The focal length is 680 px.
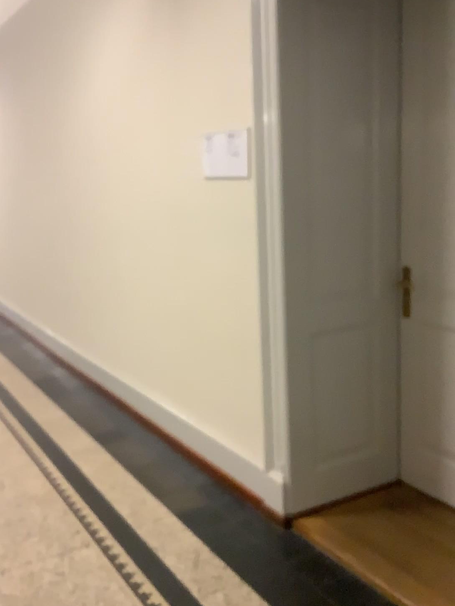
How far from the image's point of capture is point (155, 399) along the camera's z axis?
422 centimetres

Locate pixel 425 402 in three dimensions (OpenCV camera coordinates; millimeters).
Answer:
(894, 451, 3075)

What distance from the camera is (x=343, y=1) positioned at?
2759mm

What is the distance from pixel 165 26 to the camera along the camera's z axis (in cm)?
354

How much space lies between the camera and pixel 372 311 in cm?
310

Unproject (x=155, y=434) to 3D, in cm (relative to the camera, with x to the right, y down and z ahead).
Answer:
(-43, 79, 413)

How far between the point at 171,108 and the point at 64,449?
2007mm

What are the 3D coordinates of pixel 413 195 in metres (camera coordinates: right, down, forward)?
(0.82, -0.47, 2.98)

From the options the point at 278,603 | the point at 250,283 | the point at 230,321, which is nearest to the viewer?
the point at 278,603

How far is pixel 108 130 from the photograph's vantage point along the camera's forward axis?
4.45 meters

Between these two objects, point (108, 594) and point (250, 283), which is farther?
point (250, 283)

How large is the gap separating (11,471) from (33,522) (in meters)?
0.61

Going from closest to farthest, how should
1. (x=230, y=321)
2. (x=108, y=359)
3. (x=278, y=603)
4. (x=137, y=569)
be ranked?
(x=278, y=603) → (x=137, y=569) → (x=230, y=321) → (x=108, y=359)

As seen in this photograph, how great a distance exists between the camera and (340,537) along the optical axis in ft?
9.26

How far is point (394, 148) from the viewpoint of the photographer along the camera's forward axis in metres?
3.03

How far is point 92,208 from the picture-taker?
485 centimetres

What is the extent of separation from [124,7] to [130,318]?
6.24 ft

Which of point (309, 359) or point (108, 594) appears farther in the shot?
point (309, 359)

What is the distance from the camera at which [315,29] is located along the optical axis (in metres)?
2.69

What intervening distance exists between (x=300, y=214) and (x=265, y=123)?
40 cm

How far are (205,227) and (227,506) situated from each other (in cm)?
134

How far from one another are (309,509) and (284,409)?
0.50 meters
